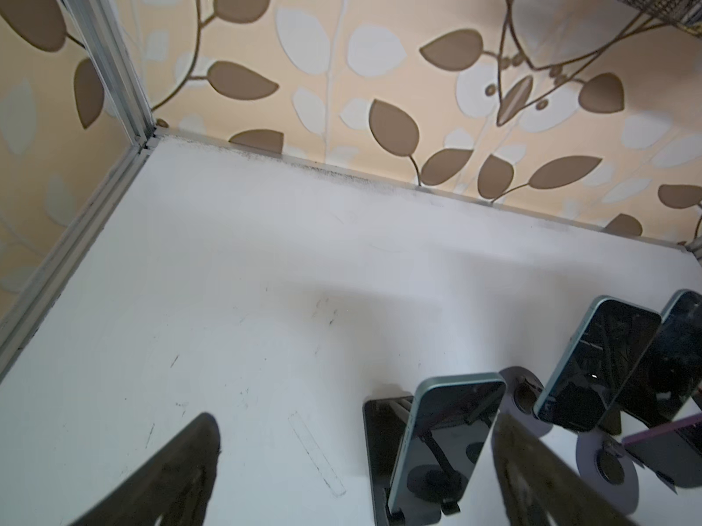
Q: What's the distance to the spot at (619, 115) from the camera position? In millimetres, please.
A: around 459 mm
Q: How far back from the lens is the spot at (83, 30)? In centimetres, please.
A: around 38.8 cm
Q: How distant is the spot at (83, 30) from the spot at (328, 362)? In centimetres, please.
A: around 51.2 cm
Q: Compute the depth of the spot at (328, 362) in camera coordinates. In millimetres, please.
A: around 364 mm
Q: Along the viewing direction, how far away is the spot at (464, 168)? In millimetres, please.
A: around 553 mm
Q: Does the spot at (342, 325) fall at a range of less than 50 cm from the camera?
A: yes
